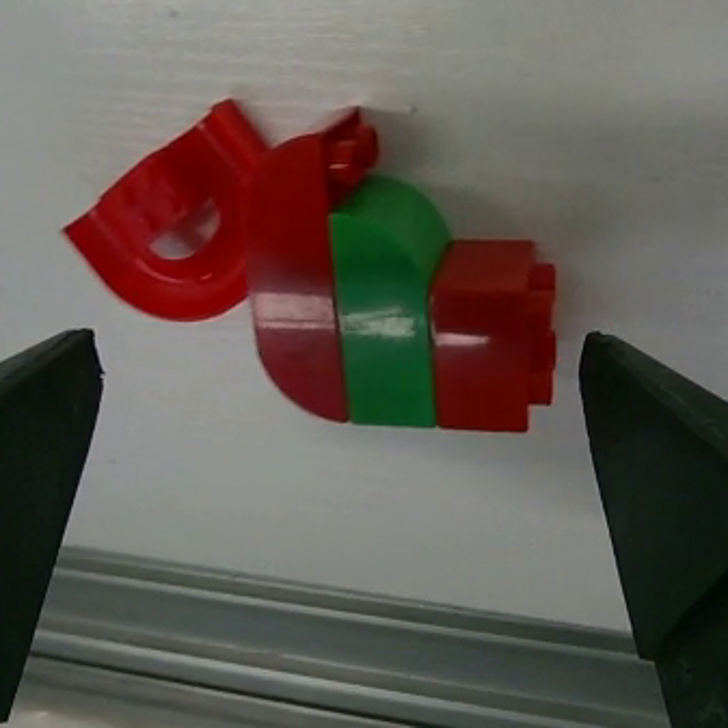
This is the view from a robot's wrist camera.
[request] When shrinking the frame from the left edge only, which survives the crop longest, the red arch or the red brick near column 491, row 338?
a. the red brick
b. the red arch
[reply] a
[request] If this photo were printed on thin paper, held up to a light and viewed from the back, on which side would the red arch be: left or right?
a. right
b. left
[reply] a
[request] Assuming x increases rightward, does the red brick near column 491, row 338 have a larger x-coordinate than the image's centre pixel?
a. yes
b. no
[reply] a
